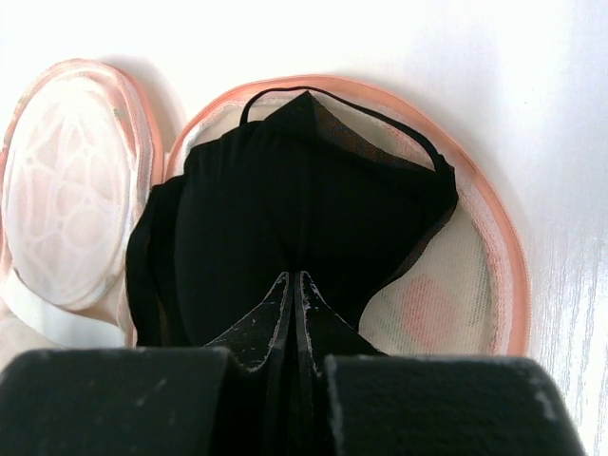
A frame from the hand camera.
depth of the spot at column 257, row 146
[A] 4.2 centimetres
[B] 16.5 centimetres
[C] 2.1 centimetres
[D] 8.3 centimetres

[B]

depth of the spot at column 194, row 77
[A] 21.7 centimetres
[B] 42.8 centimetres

[A]

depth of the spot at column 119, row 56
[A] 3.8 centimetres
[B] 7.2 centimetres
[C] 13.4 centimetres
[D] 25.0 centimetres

[D]

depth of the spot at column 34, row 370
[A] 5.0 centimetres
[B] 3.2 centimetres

[B]

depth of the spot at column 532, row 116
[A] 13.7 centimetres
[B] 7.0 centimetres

[A]

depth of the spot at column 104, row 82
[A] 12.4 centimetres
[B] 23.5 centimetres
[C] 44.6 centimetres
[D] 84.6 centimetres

[B]

